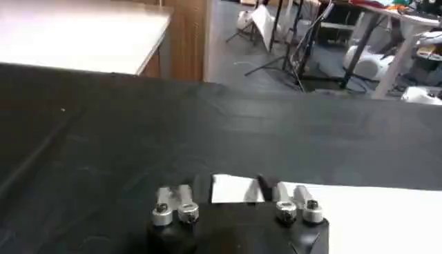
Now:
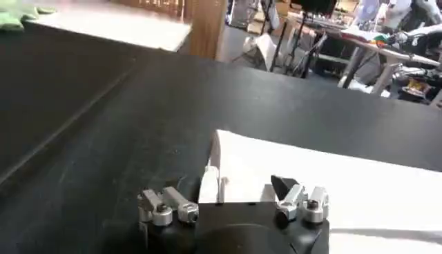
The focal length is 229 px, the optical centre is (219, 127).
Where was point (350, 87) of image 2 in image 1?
[361, 58]
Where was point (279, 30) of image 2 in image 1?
[276, 0]
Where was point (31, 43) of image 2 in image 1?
out of view
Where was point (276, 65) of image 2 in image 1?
[275, 41]
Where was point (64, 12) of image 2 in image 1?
out of view
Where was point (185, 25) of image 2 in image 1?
[163, 17]
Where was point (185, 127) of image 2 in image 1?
out of view
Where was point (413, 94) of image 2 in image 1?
[430, 59]
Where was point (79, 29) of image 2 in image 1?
[0, 50]
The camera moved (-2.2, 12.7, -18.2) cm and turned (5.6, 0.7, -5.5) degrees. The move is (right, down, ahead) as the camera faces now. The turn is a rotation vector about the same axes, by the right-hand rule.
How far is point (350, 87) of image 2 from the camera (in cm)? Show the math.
In image 1: (361, 58)
Lens distortion: small
Corrected for the turn = (361, 58) rotated by (-5.6, -0.7, 5.5) degrees = (359, 95)
Parallax in x = 359 - 350 = 9 px, too small to triangulate
Estimated depth ~ 272.7 cm
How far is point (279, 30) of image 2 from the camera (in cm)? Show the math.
In image 1: (276, 0)
Lens distortion: small
Corrected for the turn = (276, 0) rotated by (-5.6, -0.7, 5.5) degrees = (281, 34)
Parallax in y = 34 - 30 = 4 px, too small to triangulate
Estimated depth ~ 386.0 cm
